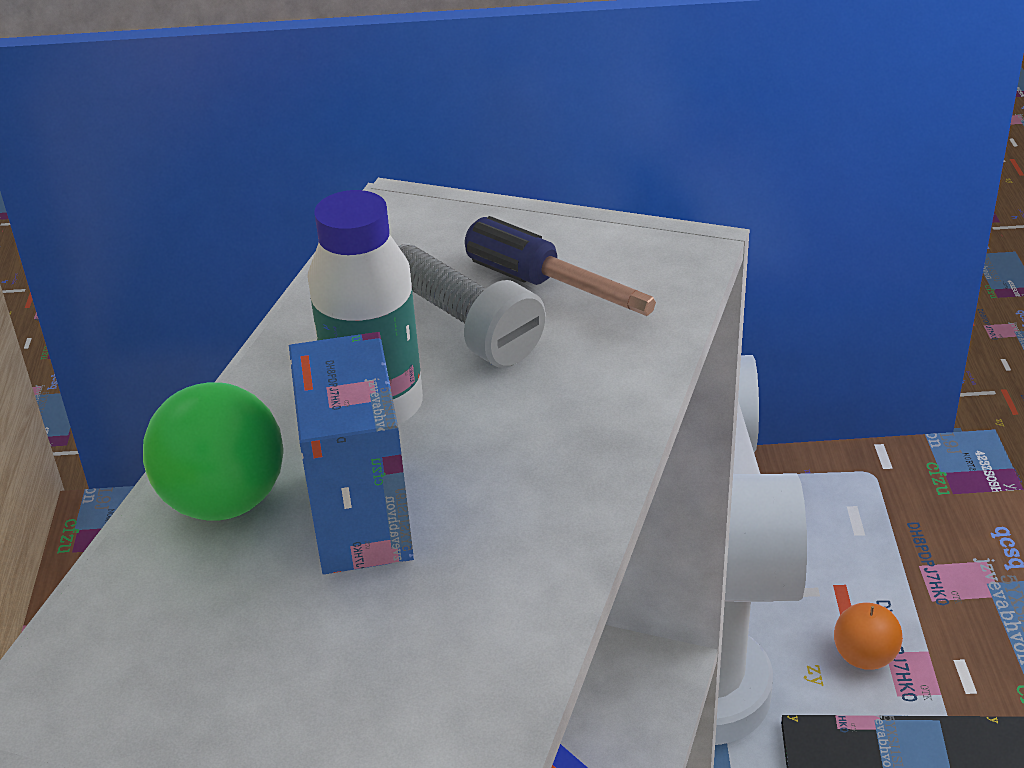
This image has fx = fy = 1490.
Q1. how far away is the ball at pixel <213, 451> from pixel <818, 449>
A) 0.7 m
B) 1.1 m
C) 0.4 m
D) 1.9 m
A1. B) 1.1 m

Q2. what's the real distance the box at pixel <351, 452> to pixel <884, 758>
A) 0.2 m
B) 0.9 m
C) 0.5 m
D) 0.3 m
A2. B) 0.9 m

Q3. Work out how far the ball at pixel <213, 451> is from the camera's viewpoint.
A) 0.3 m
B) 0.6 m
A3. B) 0.6 m

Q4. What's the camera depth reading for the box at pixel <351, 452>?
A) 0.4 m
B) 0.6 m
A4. B) 0.6 m

